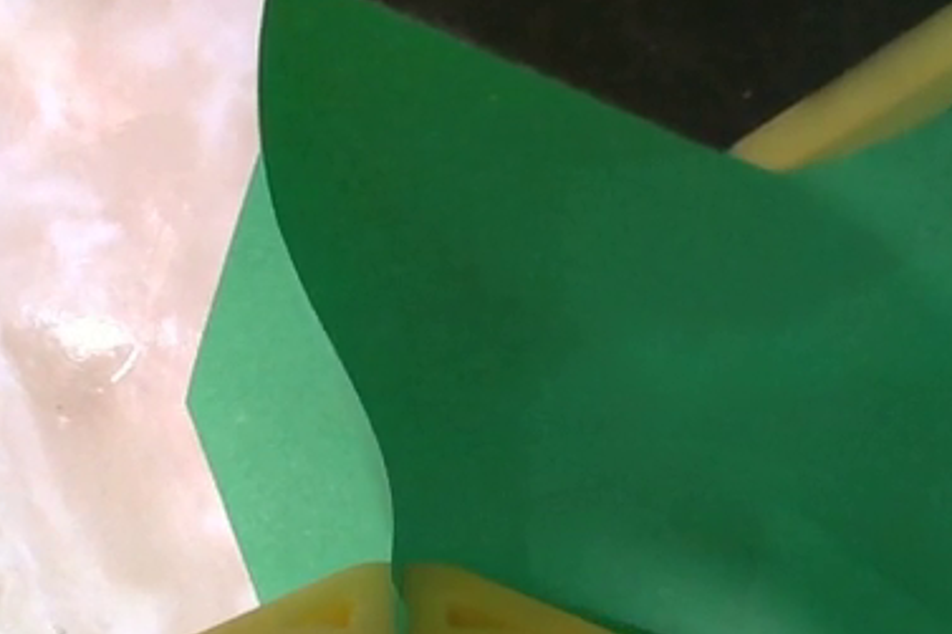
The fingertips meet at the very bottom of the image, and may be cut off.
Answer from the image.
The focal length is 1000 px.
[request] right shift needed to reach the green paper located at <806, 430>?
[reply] Yes
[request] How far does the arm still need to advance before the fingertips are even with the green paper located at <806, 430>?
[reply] 0.012 meters
